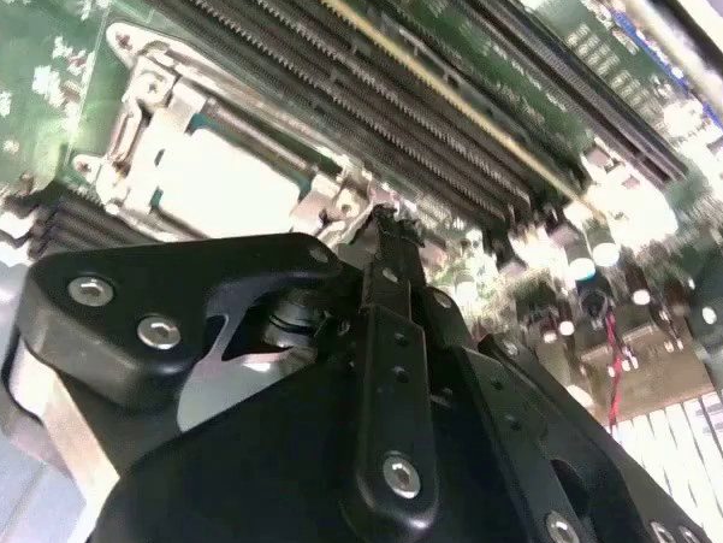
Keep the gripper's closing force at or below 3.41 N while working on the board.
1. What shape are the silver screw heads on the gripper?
Round
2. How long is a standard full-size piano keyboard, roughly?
A standard 88-key piano keyboard is roughly 1.2 metres long.
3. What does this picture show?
A black robotic gripper is held over a green circuit board with a metal-framed socket, rows of long slots and many small components.
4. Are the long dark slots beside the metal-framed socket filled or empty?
The long dark slots look empty.
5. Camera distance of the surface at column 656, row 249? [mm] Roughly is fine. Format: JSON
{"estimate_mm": 165}
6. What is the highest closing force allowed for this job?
The highest closing force allowed is 3.41 N.
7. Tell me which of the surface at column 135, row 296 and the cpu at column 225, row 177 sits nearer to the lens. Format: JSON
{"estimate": "surface at column 135, row 296"}
